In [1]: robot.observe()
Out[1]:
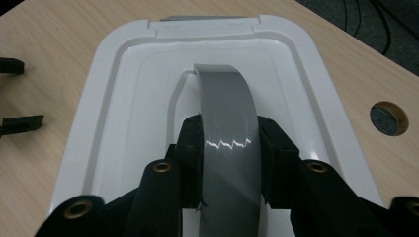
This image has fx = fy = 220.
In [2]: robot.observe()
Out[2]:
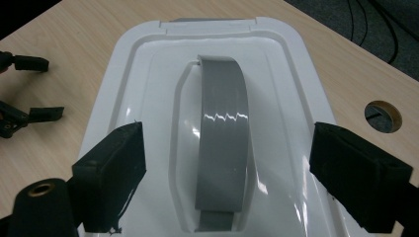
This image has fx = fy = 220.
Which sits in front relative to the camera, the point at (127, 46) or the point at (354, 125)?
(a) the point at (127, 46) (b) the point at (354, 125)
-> (a) the point at (127, 46)
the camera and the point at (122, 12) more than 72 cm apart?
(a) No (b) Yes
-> (a) No
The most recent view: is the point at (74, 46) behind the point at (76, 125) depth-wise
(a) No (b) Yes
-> (b) Yes
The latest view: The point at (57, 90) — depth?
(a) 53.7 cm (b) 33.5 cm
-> (b) 33.5 cm
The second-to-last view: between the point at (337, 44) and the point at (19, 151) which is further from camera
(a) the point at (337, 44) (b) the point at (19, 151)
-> (a) the point at (337, 44)
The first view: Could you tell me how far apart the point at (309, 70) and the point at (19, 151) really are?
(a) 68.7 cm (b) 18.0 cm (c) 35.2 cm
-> (c) 35.2 cm
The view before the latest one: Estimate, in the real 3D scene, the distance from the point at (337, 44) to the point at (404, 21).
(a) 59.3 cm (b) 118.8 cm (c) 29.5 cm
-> (b) 118.8 cm
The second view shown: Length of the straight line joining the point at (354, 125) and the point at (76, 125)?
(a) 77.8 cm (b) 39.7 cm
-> (b) 39.7 cm
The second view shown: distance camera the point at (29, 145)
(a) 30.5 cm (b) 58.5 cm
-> (a) 30.5 cm
